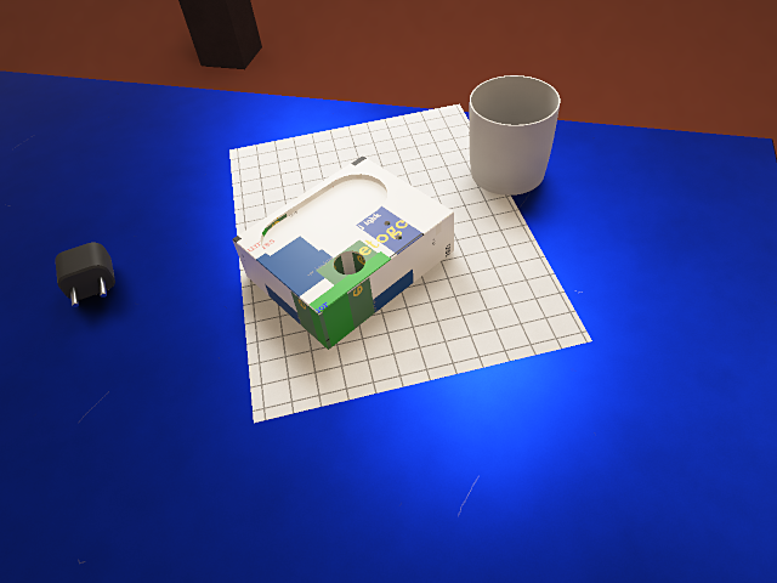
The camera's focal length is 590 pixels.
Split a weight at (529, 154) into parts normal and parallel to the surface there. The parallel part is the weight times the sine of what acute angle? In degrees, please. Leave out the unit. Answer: 88
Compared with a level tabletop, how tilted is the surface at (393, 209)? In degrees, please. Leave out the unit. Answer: 0
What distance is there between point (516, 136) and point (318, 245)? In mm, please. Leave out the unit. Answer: 158
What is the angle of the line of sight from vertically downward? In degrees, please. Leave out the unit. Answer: 40
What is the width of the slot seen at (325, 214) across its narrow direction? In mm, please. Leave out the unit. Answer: 46
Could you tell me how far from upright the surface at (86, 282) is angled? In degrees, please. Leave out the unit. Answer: 0
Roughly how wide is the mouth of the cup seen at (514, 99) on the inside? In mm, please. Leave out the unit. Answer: 62
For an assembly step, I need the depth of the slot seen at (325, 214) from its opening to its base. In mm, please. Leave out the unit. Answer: 5
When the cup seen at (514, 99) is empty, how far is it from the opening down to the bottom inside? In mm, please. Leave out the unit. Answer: 63
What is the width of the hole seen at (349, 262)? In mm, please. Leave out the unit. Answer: 20
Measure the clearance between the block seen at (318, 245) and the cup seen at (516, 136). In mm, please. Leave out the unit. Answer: 62
